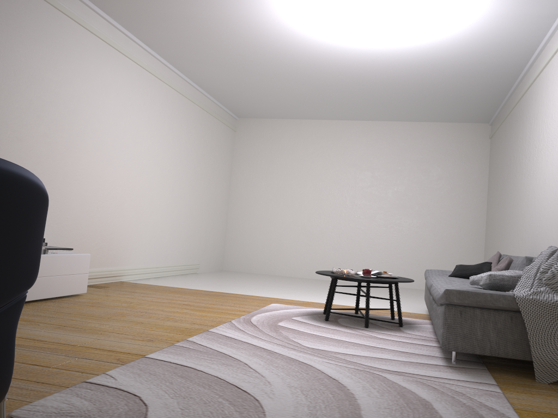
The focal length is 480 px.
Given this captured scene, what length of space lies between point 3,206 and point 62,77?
203 inches

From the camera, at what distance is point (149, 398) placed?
2.04 m

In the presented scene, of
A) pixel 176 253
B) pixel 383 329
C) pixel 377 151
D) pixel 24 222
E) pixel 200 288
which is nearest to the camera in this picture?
pixel 24 222

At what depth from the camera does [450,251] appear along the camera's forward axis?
9049mm

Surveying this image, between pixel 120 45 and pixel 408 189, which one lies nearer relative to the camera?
pixel 120 45

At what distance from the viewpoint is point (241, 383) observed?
7.73 feet

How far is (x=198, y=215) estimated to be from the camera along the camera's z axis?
8.64m

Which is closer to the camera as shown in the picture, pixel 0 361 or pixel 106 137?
pixel 0 361

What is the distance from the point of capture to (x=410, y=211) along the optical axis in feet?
30.4

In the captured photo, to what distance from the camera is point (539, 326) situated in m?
2.91

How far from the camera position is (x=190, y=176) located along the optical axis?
824 centimetres

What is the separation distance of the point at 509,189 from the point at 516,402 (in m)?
5.14

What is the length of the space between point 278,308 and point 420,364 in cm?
219

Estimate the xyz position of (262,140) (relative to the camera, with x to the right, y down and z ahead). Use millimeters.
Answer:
(-736, -1444, 10034)

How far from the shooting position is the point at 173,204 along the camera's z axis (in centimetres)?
771

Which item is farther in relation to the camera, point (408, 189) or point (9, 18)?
point (408, 189)

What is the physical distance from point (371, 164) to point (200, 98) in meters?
3.50

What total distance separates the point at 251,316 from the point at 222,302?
2.90 feet

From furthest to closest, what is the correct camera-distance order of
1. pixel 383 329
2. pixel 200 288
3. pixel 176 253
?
pixel 176 253 → pixel 200 288 → pixel 383 329

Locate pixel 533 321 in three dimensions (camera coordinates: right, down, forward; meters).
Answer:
(1.42, 0.68, 2.92)

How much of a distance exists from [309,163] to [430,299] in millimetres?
5613

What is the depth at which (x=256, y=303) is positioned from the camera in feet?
17.3

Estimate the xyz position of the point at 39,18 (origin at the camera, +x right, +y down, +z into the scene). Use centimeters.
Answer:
(-255, -188, 476)
